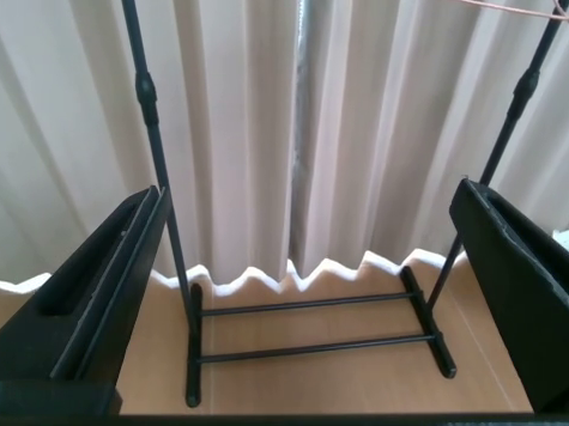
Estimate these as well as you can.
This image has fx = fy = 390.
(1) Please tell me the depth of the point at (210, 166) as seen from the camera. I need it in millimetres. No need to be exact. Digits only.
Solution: 1029
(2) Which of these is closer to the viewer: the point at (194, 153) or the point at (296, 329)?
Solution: point at (194, 153)
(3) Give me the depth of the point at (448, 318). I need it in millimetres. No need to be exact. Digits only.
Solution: 1321
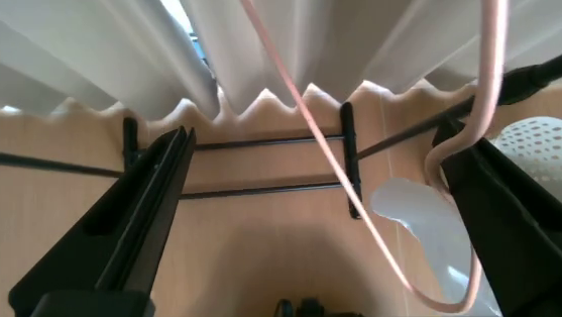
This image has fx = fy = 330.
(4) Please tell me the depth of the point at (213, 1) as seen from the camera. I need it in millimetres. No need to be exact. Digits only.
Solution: 529
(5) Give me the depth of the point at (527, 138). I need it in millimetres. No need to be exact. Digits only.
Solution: 994
